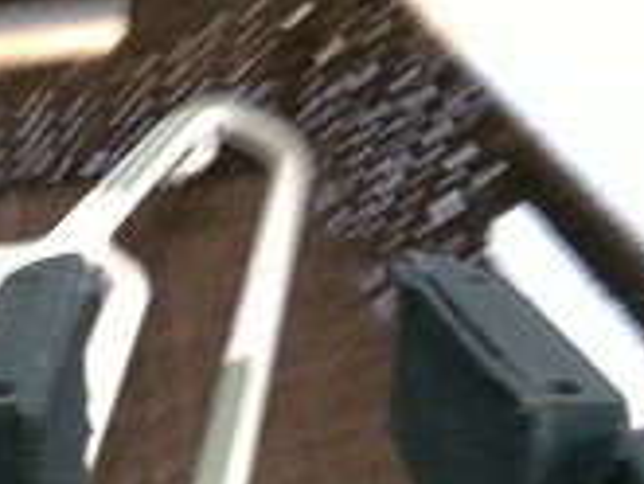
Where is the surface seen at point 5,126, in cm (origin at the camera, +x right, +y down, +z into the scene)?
(-13.2, -4.9, 34.1)

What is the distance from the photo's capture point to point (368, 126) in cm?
35.0

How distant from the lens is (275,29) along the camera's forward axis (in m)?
0.372

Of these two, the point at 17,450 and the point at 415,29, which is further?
the point at 415,29

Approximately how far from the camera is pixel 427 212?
1.067ft

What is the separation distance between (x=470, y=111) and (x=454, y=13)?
12.53 inches

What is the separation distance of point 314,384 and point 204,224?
0.301ft

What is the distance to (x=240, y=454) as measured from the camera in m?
0.299

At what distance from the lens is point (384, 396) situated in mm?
330

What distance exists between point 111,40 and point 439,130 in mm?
136

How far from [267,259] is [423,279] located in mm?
265

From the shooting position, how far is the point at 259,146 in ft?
1.316

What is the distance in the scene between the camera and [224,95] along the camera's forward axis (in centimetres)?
38.4

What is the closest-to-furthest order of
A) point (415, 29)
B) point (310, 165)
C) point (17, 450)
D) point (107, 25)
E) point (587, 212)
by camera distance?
1. point (17, 450)
2. point (587, 212)
3. point (415, 29)
4. point (107, 25)
5. point (310, 165)

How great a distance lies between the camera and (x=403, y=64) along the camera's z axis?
12.72 inches

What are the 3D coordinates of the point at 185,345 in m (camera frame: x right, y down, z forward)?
(-0.054, 0.040, 0.326)

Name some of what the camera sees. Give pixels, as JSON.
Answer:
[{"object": "hanger", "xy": [247, 290]}]

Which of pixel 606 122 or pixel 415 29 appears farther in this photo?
pixel 606 122
